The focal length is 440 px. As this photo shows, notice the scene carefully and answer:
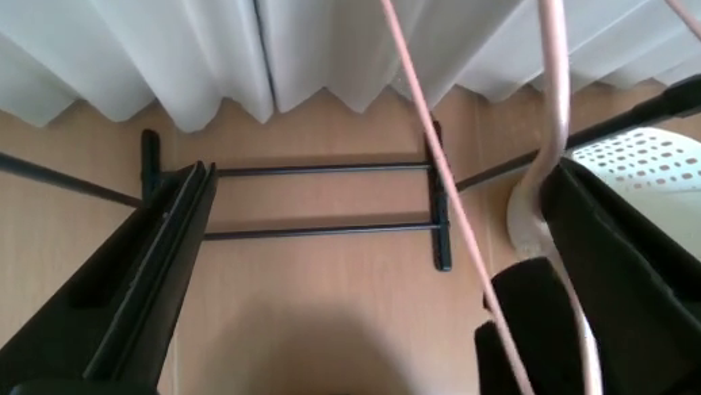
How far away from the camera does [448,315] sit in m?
1.199

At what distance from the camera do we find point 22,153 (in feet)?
3.813

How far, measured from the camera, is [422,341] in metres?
1.179

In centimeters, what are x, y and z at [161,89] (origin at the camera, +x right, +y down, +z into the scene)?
(-39.7, -22.7, 92.8)

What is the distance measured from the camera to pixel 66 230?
3.722 ft

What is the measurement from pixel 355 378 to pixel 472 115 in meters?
0.798

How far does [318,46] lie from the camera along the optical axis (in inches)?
36.10

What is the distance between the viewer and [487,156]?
1.289 metres

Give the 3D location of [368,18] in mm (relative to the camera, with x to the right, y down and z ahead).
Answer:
(33, -317, 783)

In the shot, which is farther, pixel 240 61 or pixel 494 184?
pixel 494 184

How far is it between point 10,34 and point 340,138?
0.759 m

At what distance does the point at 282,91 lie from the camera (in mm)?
1029

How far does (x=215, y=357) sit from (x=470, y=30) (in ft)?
3.114

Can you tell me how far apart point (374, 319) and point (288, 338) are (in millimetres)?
226

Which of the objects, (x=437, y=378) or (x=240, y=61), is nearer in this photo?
(x=240, y=61)

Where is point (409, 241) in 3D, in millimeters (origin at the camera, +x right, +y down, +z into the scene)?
(162, 120, 1224)

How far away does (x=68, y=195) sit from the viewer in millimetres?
1154

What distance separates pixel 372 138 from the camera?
125.9cm

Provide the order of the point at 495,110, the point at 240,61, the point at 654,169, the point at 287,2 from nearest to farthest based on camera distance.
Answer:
the point at 287,2
the point at 240,61
the point at 654,169
the point at 495,110

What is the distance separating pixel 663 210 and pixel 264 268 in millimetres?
1020

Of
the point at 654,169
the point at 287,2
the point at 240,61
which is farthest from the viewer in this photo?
the point at 654,169

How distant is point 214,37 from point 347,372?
0.849 metres

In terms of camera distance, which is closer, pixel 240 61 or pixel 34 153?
pixel 240 61
